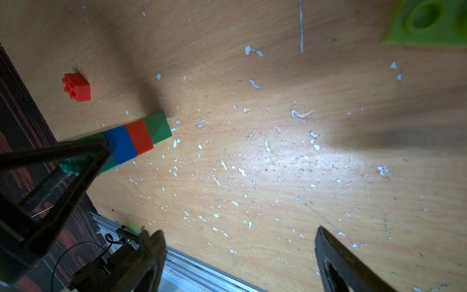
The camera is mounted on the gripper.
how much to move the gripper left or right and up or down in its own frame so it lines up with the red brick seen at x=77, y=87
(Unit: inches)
left by 10 in / up by 2 in

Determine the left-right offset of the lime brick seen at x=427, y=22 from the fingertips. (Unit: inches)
right by 3 in

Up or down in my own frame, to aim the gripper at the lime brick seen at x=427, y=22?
up

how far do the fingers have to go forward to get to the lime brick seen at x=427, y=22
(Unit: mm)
about 11 mm

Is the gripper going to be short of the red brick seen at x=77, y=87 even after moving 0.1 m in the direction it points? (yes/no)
yes

